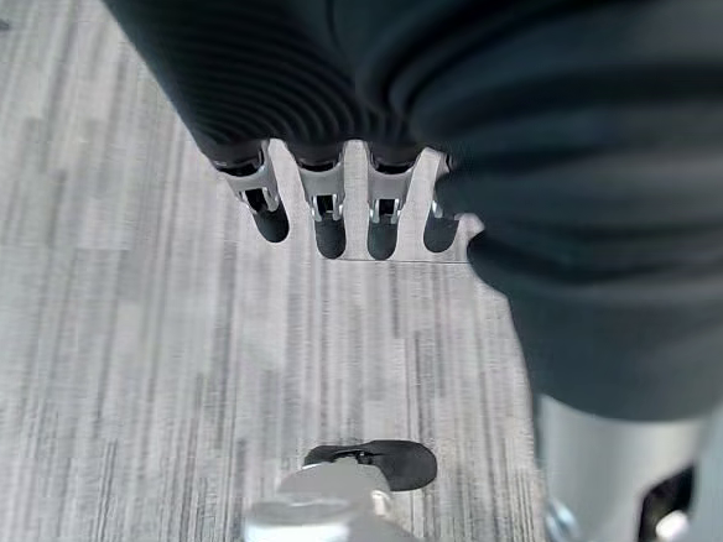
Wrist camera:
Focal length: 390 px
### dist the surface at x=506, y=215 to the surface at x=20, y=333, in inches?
The distance is about 26 inches.

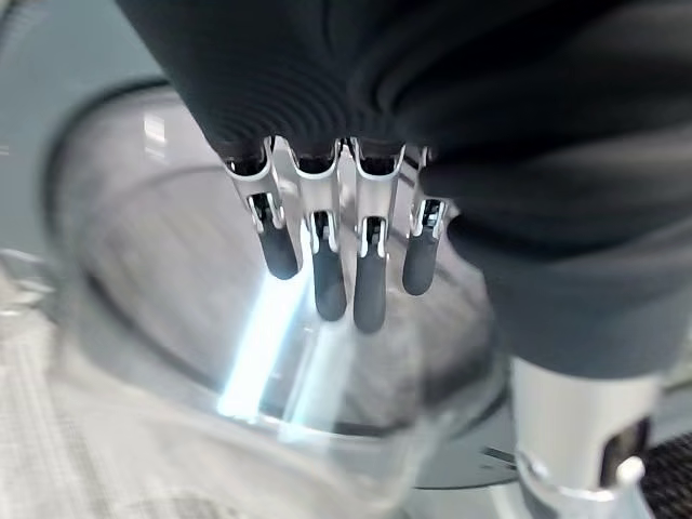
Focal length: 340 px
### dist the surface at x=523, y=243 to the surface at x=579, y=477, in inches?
The distance is about 2 inches.

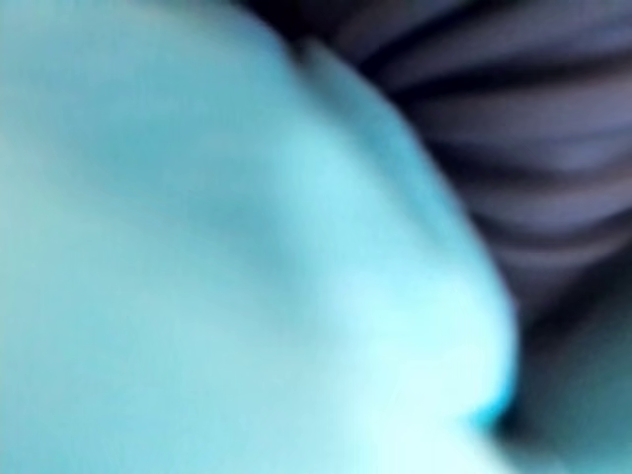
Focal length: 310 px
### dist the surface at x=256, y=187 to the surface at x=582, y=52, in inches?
The distance is about 3 inches.

